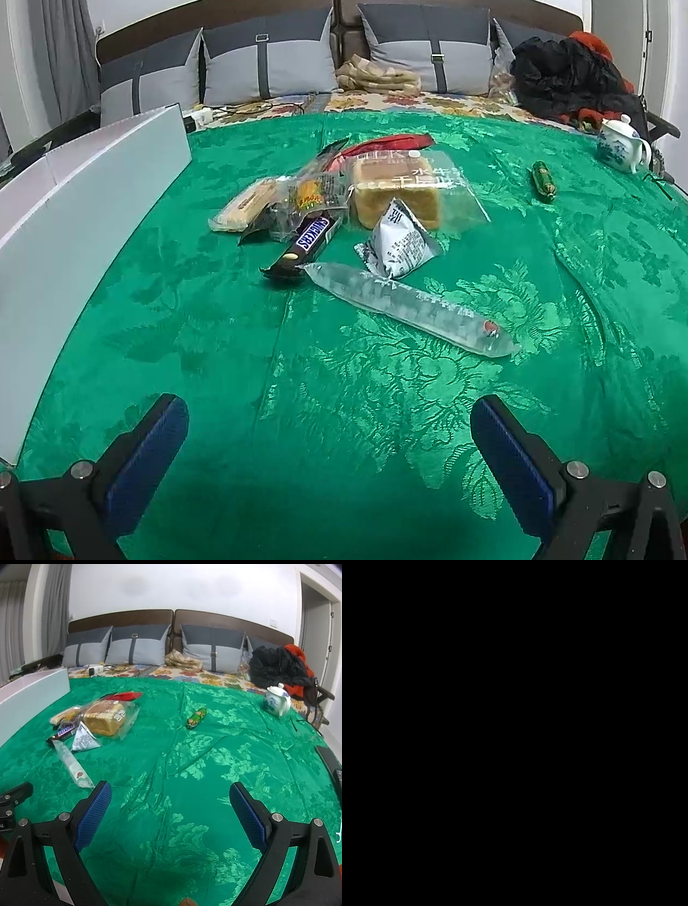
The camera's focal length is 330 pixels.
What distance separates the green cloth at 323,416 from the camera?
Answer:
0.164 metres
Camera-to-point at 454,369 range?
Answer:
0.182 metres
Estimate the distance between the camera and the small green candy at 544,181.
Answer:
0.337 metres
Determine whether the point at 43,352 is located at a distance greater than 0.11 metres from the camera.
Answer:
yes
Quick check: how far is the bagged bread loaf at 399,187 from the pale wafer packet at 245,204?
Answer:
0.147 metres
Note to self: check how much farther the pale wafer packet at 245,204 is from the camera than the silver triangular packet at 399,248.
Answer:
0.079 metres
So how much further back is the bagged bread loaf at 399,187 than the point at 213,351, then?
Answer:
0.062 metres
